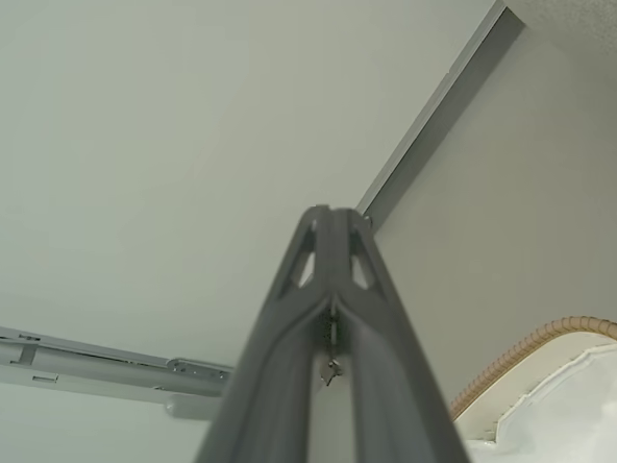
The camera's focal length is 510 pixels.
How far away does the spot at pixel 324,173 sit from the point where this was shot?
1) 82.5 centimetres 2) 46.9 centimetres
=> 1) 82.5 centimetres
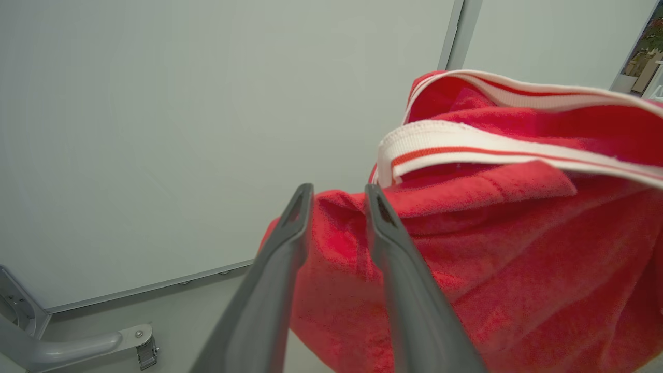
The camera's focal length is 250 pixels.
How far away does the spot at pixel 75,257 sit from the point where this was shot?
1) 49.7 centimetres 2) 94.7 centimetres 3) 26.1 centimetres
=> 1) 49.7 centimetres
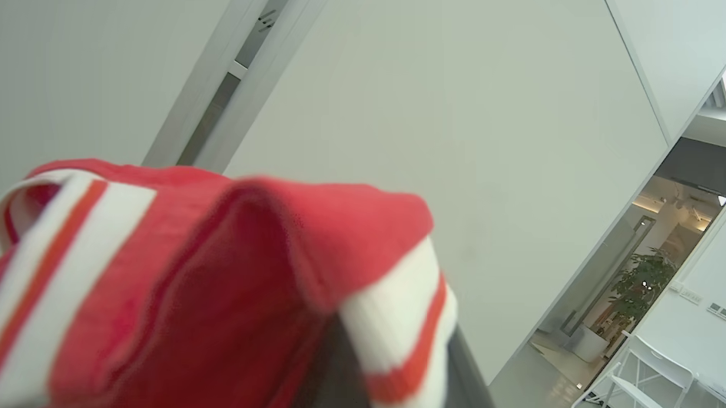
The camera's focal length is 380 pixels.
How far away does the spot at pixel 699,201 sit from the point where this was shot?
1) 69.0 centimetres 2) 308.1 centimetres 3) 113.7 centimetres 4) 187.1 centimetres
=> 2) 308.1 centimetres
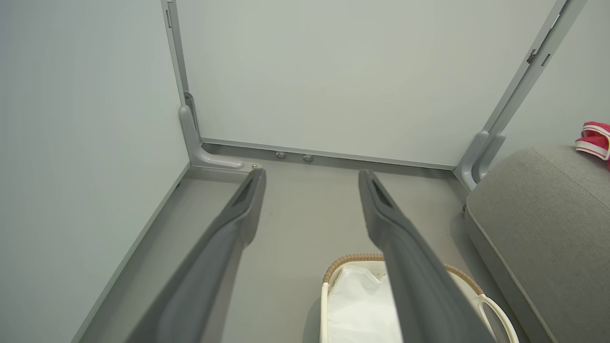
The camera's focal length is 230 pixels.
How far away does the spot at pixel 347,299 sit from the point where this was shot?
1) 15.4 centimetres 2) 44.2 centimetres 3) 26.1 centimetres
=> 2) 44.2 centimetres
